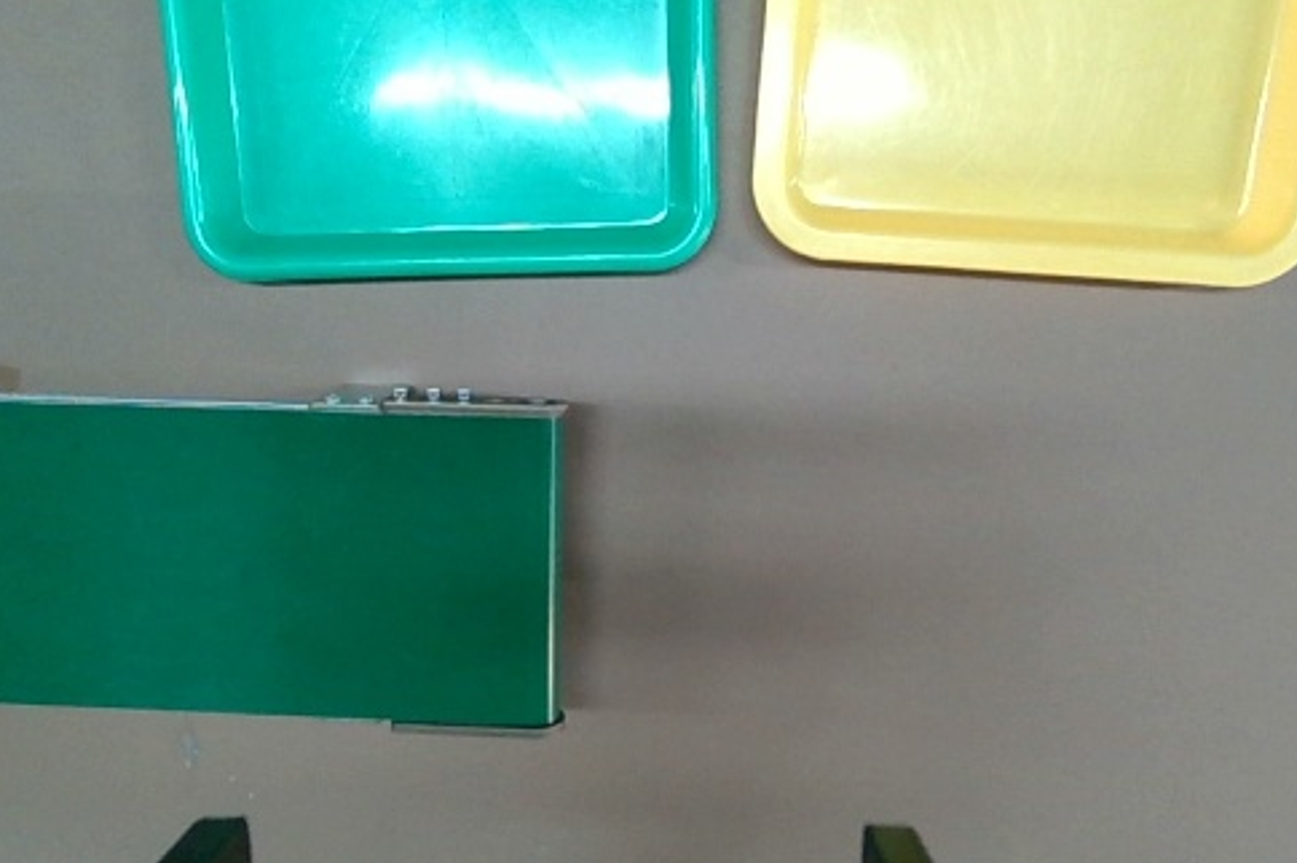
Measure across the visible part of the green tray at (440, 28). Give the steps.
Actual size ≈ 25.1 cm
Opposite edges: (167, 54), (711, 48)
Size in the image = √((711 − 167)² + (54 − 48)²) = 544 px
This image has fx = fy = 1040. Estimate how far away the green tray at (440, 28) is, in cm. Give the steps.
Depth = focal length × actual size ÷ size in the image = 1040 × 25.1 ÷ 544 = 48.0 cm
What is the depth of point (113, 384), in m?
0.536
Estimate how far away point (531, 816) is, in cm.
58.3
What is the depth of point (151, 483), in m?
0.473
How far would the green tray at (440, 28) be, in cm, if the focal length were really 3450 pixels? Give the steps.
Depth = focal length × actual size ÷ size in the image = 3450 × 25.1 ÷ 544 = 159.2 cm
